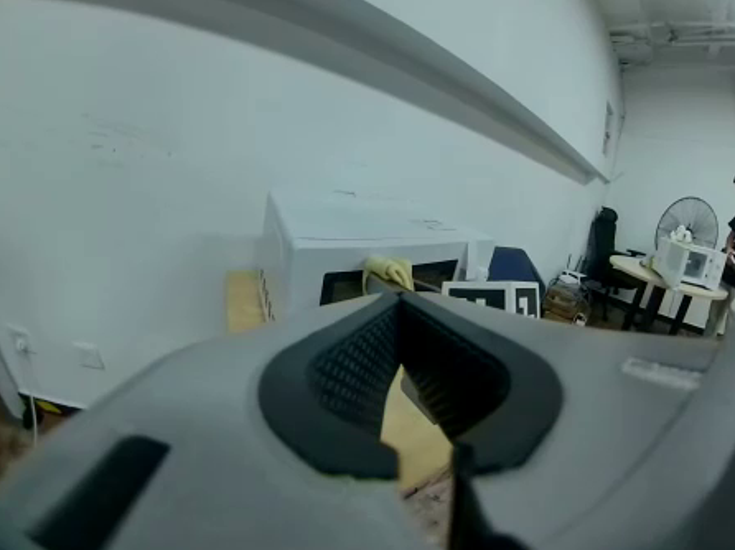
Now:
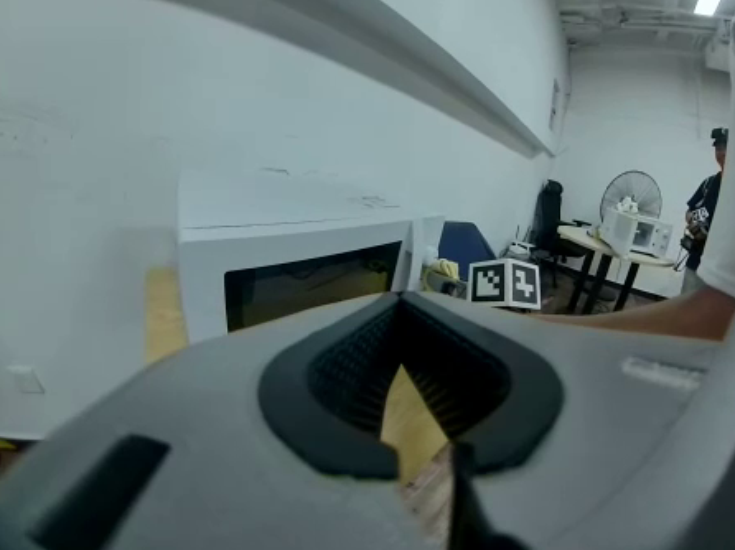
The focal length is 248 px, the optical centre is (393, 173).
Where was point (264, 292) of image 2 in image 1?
[348, 291]
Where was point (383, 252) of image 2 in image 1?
[440, 269]
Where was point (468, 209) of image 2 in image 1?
[519, 236]
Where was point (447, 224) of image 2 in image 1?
[497, 249]
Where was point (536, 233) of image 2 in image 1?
[588, 262]
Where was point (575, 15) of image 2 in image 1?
[625, 35]
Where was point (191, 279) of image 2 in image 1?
[299, 276]
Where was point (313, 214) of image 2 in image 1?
[388, 233]
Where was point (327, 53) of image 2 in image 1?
[391, 90]
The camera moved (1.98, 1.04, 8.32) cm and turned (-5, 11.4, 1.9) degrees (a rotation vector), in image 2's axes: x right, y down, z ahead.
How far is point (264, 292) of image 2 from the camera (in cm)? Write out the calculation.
Same point in image 1: (348, 291)
Lens distortion: too large to triangulate
Estimated depth ≈ 24.6 cm
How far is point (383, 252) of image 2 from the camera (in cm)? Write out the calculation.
Same point in image 1: (440, 269)
Lens distortion: small
Without the rotation = (440, 269) rotated by (5, -11.4, -1.9) degrees = (392, 243)
Shift in x = 392 - 383 = 9 px, too small to triangulate
Estimated depth ≈ 37.7 cm
